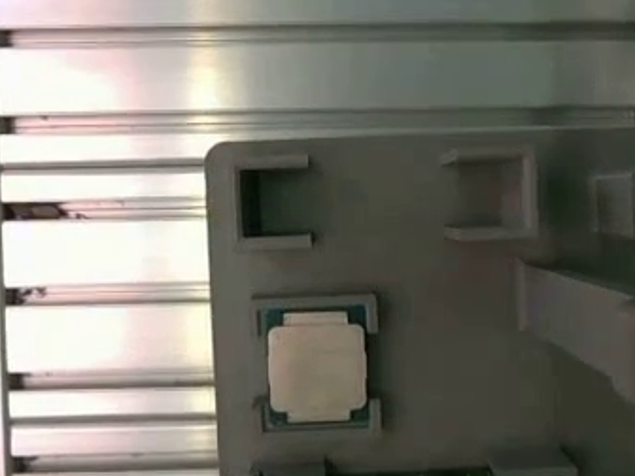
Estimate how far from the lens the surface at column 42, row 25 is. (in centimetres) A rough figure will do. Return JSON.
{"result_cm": 34}
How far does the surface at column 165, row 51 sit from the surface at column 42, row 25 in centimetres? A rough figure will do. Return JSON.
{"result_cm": 6}
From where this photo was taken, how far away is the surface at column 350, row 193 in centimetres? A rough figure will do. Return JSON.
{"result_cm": 34}
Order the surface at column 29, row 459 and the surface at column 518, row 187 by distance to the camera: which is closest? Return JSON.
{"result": "surface at column 518, row 187"}
